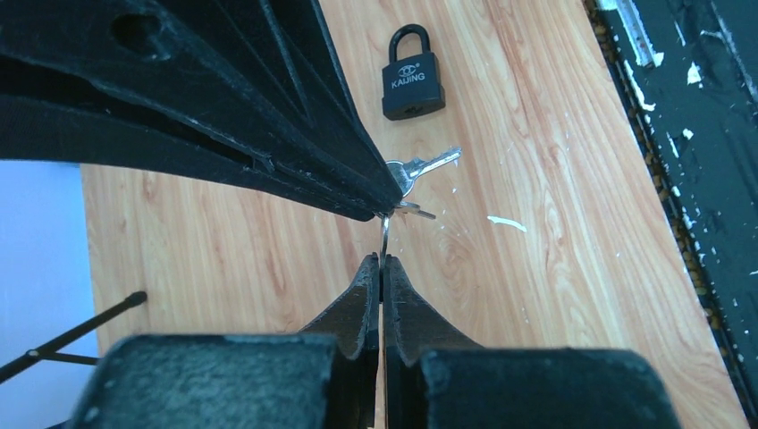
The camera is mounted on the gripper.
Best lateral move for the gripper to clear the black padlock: left.
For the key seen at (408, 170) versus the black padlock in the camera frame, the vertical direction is down.
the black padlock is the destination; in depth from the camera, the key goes farther
